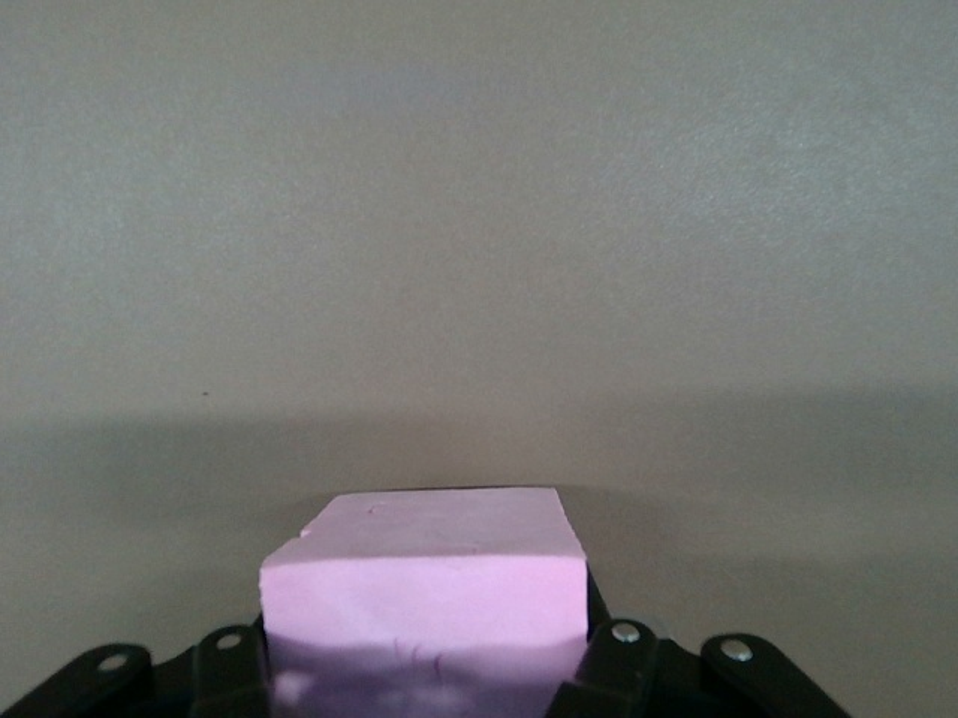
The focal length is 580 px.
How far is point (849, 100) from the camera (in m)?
0.166
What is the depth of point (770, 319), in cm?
17.2
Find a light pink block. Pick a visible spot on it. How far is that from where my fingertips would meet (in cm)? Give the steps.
Where the fingertips would meet: at (444, 572), depth ≈ 16.4 cm
Light pink block: at (416, 605), depth ≈ 10.7 cm
Forward = object depth - fingertip depth = 10.7 - 16.4 = -5.7 cm
Right of the fingertips ≈ -0.1 cm
Down from the fingertips ≈ -1.5 cm
Distance = √(forward² + right² + down²) = √((-5.7)² + (-0.1)² + (-1.5)²) = 5.9 cm
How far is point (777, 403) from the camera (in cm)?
17.4
